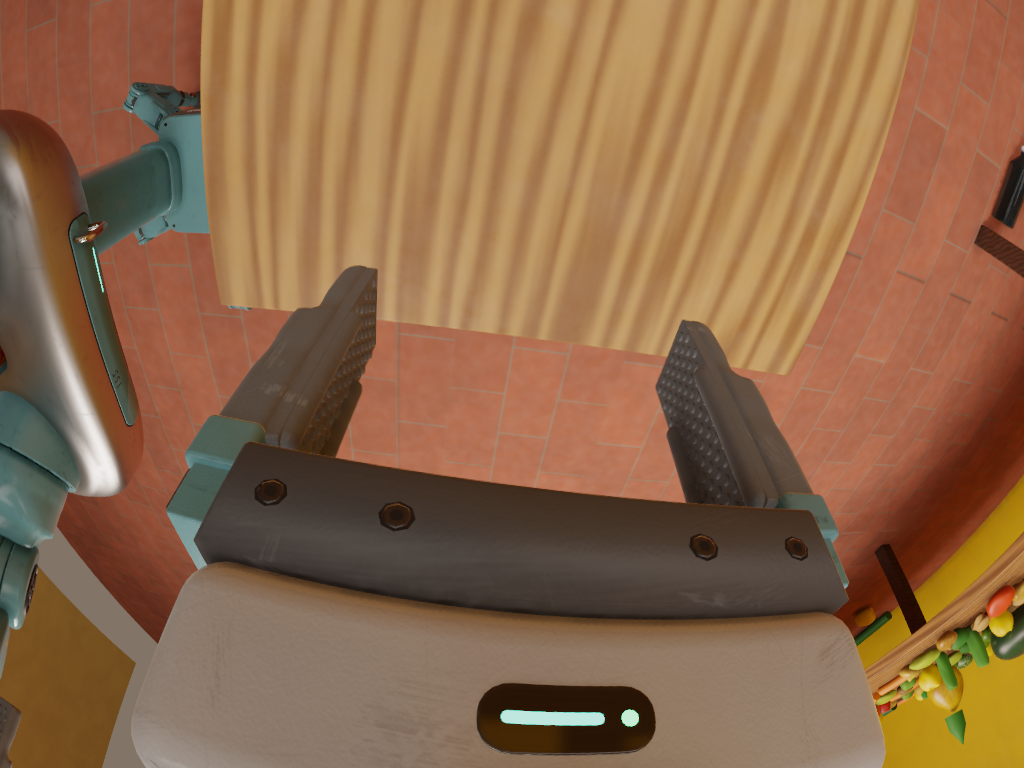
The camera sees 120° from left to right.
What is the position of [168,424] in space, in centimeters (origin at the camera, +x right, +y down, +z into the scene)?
(-138.8, 16.4, 163.5)

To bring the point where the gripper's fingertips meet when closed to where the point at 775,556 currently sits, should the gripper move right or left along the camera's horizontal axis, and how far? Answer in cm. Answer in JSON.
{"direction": "right", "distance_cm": 3.6}

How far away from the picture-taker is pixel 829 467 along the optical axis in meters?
1.76

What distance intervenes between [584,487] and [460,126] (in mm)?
1603

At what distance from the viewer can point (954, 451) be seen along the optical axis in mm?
1749

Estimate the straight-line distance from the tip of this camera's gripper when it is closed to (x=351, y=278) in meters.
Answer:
0.06

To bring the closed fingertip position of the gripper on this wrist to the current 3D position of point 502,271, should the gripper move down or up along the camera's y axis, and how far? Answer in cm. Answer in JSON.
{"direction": "up", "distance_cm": 7.9}

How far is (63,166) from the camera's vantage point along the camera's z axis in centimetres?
27.8

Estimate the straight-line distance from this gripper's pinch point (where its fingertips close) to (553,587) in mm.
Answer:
105

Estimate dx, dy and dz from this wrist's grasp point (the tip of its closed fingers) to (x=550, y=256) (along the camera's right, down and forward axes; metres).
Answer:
(0.028, -0.090, 0.247)

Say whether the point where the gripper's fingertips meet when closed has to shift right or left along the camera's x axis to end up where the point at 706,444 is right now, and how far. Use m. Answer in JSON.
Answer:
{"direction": "right", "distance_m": 0.046}

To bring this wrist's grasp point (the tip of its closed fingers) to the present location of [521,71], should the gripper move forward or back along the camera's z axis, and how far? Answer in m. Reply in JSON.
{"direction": "forward", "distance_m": 0.155}

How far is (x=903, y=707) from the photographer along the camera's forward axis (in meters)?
2.41

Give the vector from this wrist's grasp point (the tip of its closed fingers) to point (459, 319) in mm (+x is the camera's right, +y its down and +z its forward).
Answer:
(-52, -41, 284)

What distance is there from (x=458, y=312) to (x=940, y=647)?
6.368ft

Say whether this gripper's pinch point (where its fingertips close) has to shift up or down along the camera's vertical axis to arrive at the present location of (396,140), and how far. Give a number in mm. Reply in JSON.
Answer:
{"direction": "up", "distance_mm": 171}

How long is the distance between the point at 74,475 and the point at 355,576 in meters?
0.62

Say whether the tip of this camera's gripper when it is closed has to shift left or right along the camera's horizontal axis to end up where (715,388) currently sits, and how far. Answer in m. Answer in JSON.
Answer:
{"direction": "right", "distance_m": 0.048}

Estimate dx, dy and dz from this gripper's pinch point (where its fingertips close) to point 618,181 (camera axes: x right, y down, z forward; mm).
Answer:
(80, -143, 206)

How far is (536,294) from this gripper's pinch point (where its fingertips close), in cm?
27.6
